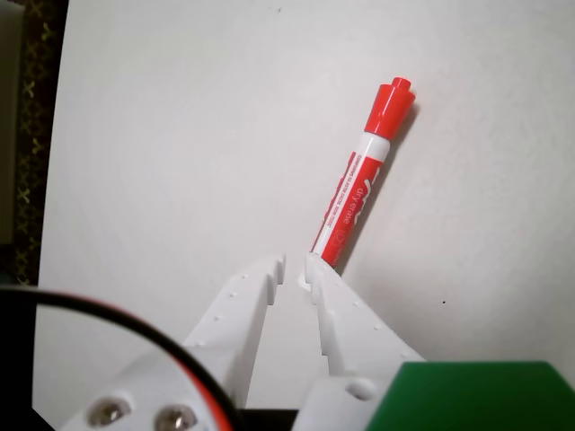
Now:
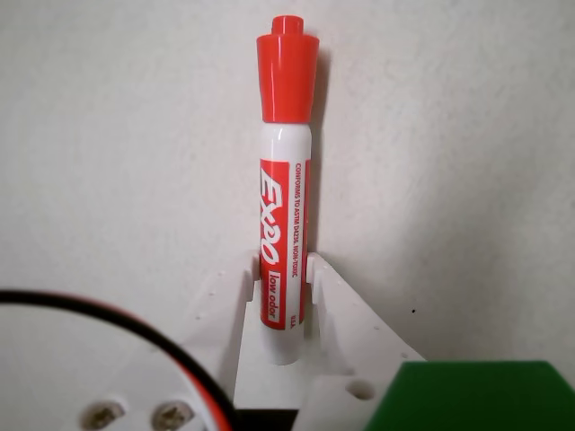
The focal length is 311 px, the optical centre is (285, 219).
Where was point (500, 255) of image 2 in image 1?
[529, 293]
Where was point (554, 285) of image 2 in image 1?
[571, 329]
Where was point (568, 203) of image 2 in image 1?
out of view
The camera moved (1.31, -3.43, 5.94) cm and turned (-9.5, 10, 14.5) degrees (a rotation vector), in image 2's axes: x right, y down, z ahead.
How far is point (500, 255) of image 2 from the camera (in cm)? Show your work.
Same point in image 1: (529, 293)
Lens distortion: small
With the camera's turn undone = (529, 293) rotated by (9.5, -10, -14.5) degrees = (453, 186)
Shift in y = 186 - 255 = -69 px
Pixels from centre = 186 - 219 = -33 px
Depth = (focal length * move down - pixels from centre * move ahead) / shift = (311 * (-3.43) - (-33) * 5.94) / (-69) = (-1066.73 - (-196.02)) / (-69) = -870.71 / (-69) = 12.6 cm
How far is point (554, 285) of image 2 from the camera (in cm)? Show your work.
Same point in image 1: (571, 329)
Lens distortion: small
With the camera's turn undone = (571, 329) rotated by (9.5, -10, -14.5) degrees = (488, 207)
Shift in y = 207 - 285 = -78 px
Pixels from centre = 207 - 219 = -12 px
Depth = (focal length * move down - pixels from centre * move ahead) / shift = (311 * (-3.43) - (-12) * 5.94) / (-78) = (-1066.73 - (-71.28)) / (-78) = -995.45 / (-78) = 12.8 cm
